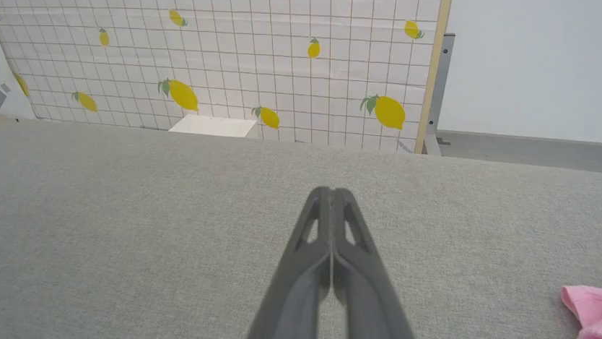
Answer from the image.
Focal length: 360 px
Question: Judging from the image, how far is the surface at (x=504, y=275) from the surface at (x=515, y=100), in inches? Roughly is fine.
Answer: 31 inches or so.

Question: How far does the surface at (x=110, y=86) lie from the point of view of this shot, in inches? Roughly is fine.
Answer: Close to 38 inches.

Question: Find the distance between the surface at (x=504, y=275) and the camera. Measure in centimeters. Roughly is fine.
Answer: Looks like 27 centimeters.

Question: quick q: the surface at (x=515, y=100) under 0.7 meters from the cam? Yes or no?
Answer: no

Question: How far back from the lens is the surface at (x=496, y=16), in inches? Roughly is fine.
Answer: It's 31 inches away.

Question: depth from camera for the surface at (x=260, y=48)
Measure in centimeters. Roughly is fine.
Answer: 81 centimeters from the camera.

